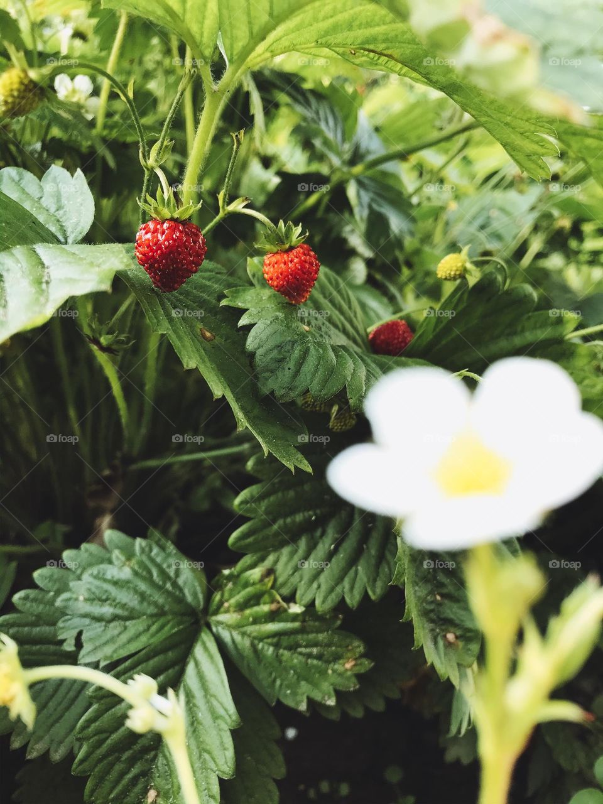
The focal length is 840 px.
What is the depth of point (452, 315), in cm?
18.8
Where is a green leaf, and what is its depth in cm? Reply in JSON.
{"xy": [220, 355], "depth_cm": 15.6}
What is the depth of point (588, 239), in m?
0.254
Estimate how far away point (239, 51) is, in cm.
14.8
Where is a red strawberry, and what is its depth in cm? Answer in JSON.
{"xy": [289, 262], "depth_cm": 15.4}
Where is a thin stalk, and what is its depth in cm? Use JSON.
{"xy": [193, 456], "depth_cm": 19.3}
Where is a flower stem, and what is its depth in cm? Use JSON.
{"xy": [110, 69], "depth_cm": 18.7}
